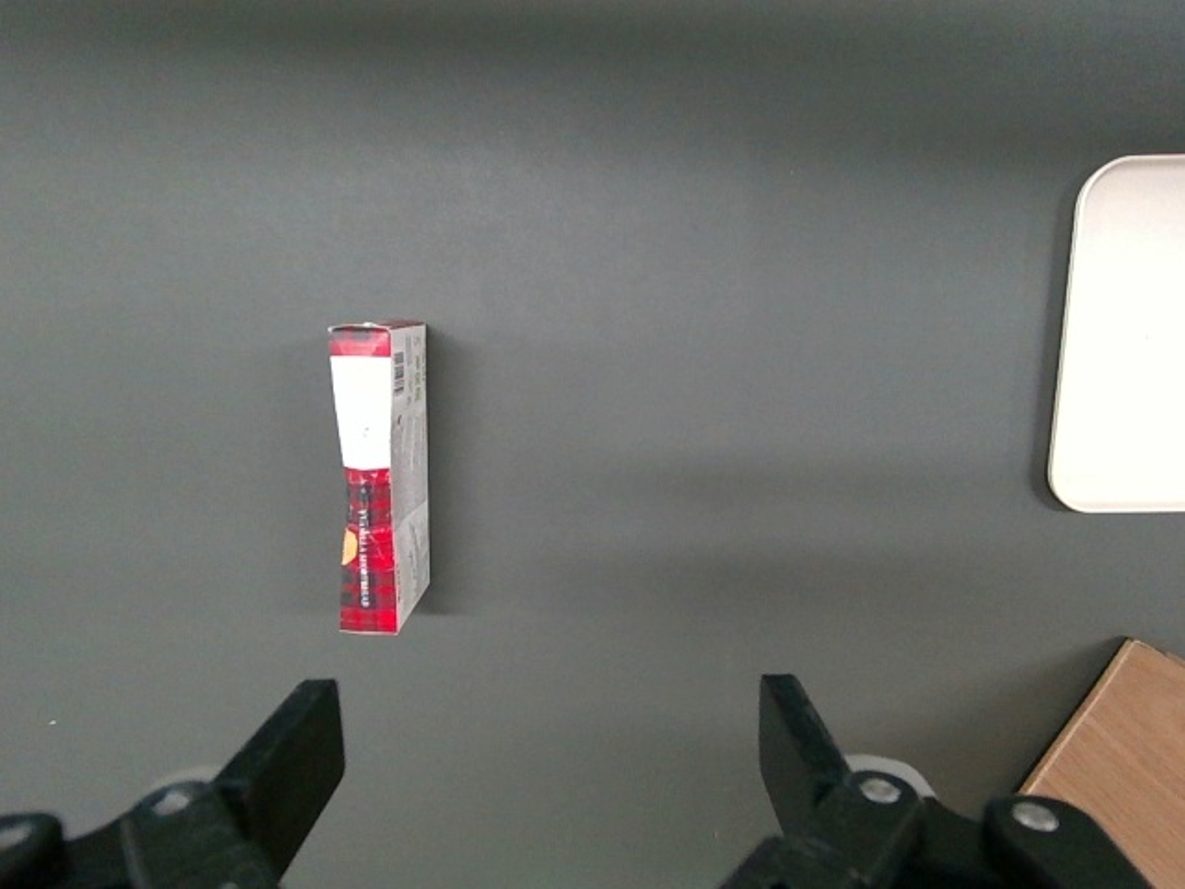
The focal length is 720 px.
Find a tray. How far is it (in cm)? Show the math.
Position in the image: (1093, 373)
Opposite edges: (1115, 160), (1115, 512)
Span in pixels = 512 - 160 = 352 px
Actual span ≈ 26.2 cm
Depth = focal length × actual span / span in pixels = 720 × 26.2 / 352 = 53.6 cm
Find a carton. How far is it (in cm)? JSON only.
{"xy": [380, 478], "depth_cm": 45.2}
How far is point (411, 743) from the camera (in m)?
0.59
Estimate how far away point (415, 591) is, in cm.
52.0
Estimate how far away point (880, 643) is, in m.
0.58
